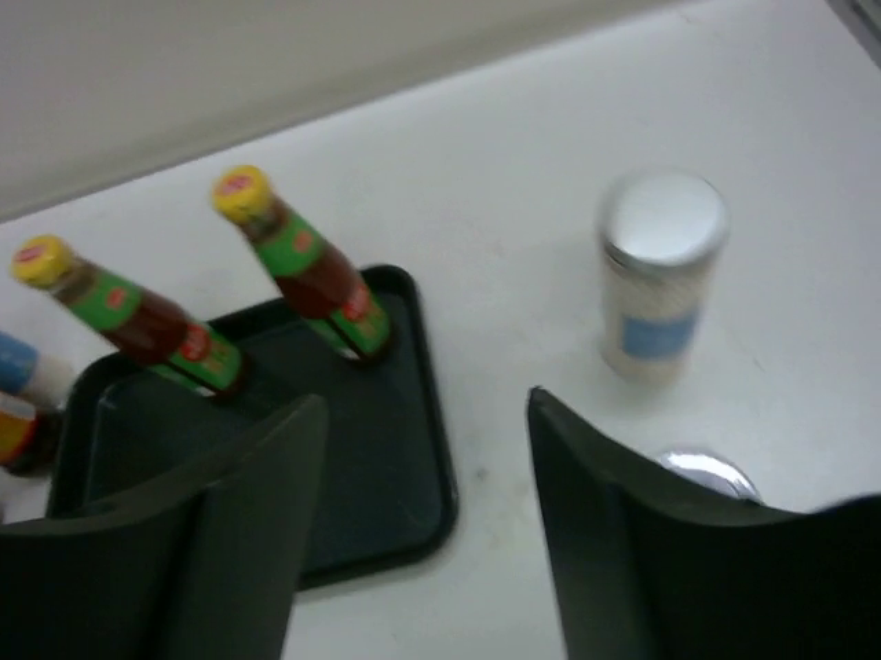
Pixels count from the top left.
grip width for the white-lidded jar at (665, 216) ... 51 mm
distance from camera to the white-lidded jar at (665, 216) ... 258 mm
the red logo at (197, 344) depth (from camera) ... 411 mm
